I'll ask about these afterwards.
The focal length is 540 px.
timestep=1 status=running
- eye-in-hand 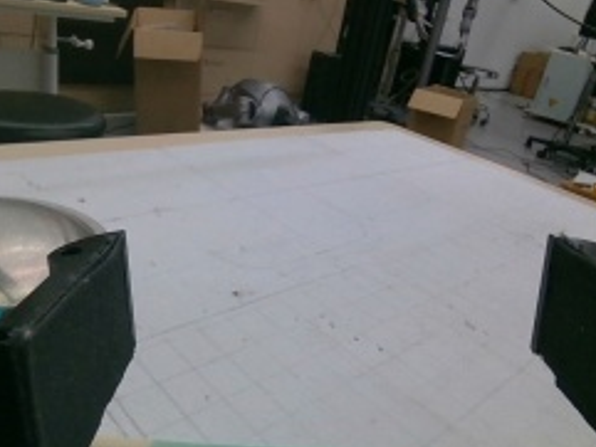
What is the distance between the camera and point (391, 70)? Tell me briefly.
4.13 m, roughly.

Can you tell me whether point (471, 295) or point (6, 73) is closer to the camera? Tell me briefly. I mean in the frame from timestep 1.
Point (471, 295) is closer to the camera.

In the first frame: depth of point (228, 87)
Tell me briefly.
The depth is 2.92 m.

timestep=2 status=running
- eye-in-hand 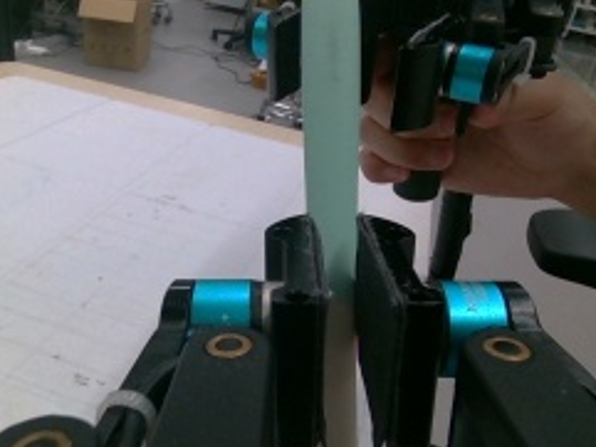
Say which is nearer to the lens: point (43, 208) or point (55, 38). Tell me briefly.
Point (43, 208) is closer.

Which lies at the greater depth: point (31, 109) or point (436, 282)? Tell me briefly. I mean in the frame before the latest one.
It's point (31, 109).

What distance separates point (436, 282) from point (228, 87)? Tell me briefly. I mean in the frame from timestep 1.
Approximately 2.70 m.

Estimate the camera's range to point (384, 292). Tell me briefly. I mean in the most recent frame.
The camera is 0.08 m from point (384, 292).

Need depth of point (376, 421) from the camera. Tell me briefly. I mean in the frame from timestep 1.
Maybe 0.25 m.

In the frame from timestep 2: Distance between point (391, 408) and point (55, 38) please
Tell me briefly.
About 3.65 m apart.

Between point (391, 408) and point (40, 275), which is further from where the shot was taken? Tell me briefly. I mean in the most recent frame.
Point (40, 275), by depth.

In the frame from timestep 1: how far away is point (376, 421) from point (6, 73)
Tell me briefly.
Looks like 2.01 m.

